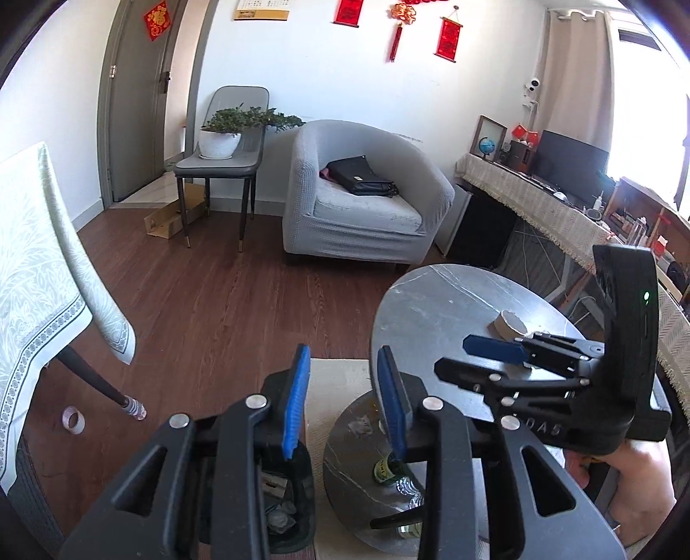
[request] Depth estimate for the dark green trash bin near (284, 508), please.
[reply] 43.8cm.
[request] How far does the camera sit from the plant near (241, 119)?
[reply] 91.0cm.
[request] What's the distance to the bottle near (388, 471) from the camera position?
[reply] 39.2cm.
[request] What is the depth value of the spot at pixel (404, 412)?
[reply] 7.6cm.
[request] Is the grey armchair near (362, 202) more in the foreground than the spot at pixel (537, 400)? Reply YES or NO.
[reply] NO.
